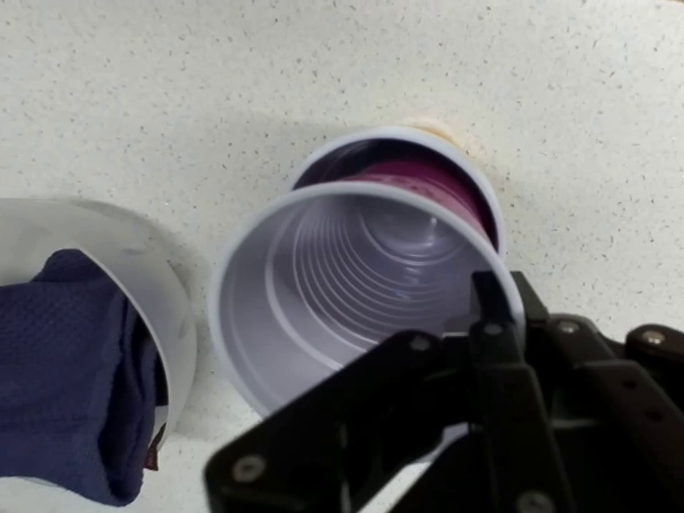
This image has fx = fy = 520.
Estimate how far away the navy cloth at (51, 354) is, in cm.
32.4
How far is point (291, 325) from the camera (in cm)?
19.5
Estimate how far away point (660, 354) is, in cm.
11.5
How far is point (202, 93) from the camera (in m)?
0.335
